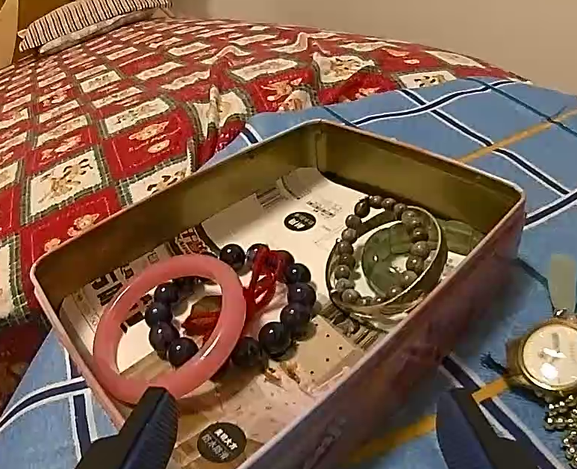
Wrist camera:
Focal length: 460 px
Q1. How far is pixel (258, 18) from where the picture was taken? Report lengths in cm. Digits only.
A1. 231.3

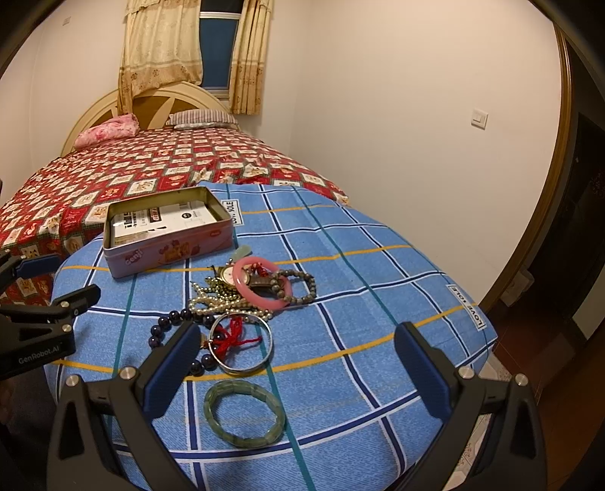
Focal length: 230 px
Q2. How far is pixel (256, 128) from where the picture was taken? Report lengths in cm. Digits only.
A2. 226.6

